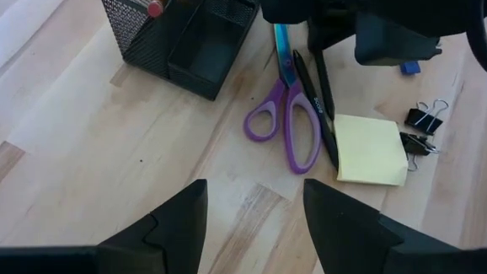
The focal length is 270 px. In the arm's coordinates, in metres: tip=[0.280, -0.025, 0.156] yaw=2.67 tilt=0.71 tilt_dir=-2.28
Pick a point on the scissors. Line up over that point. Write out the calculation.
Scissors: at (291, 115)
Going straight down, the gripper lands at: (209, 219)
Gap right in the image ≈ 0.082 m
Gap up in the image ≈ 0.106 m
Image right, in the arm's axes = (cos(yaw), sin(yaw)) = (cos(2.67), sin(2.67)) = (-0.891, 0.454)
Image up, in the arm's axes = (-sin(yaw), cos(yaw)) = (-0.454, -0.891)
Move = gap right * image right + gap up * image up = 0.082 * (-0.891, 0.454) + 0.106 * (-0.454, -0.891) = (-0.121, -0.057) m
Goal = tip + move = (0.280, -0.025) + (-0.121, -0.057) = (0.159, -0.082) m
Length of the move = sqrt((-0.121)^2 + (-0.057)^2) = 0.134 m
Lined up before the move (within 0.02 m)? 0.134 >= 0.02, so no
